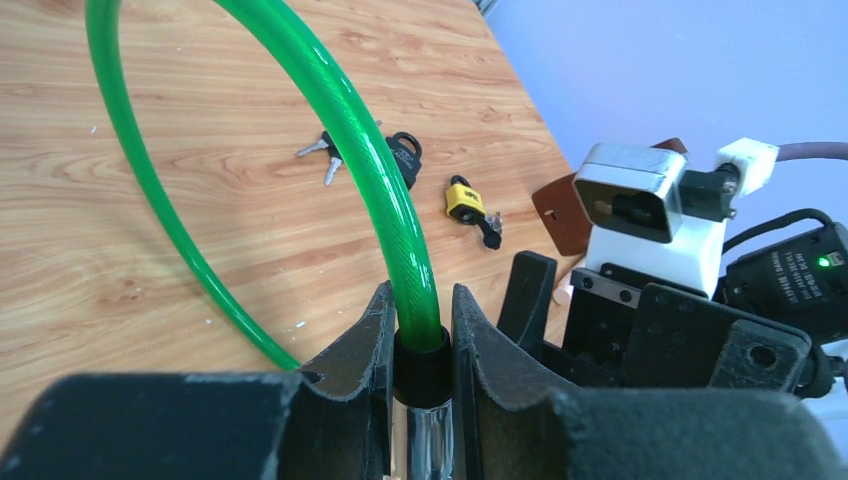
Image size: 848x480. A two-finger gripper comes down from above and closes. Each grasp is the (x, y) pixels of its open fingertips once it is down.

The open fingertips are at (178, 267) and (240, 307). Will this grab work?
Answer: No

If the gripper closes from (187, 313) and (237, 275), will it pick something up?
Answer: Yes

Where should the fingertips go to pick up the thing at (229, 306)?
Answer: [[200, 312], [236, 286]]

